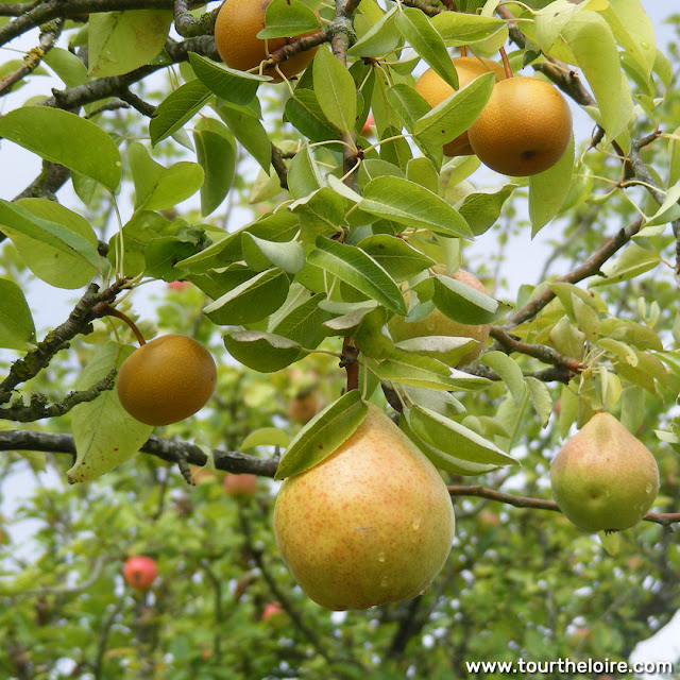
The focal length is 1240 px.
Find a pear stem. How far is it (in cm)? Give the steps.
Location: (351, 363)
Edge pixels: (347, 338), (353, 389)
Apparent size = sqrt((353 - 347)^2 + (389 - 338)^2) = 51 px
True size ≈ 2.3 cm
Depth = focal length * true size / apparent size = 1240 * 2.3 / 51 = 55.9 cm
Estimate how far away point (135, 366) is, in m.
0.66
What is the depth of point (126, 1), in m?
0.74
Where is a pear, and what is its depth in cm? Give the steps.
Location: (366, 521)
Edge pixels: (317, 601), (412, 444)
Apparent size = sqrt((412 - 317)^2 + (601 - 444)^2) = 184 px
True size ≈ 8.1 cm
Depth = focal length * true size / apparent size = 1240 * 8.1 / 184 = 54.6 cm
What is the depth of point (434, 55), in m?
0.58
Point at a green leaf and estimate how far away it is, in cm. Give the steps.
Location: (103, 421)
Edge pixels: (98, 476), (109, 342)
Apparent size = sqrt((109 - 98)^2 + (476 - 342)^2) = 134 px
True size ≈ 8.0 cm
Depth = focal length * true size / apparent size = 1240 * 8.0 / 134 = 74.0 cm
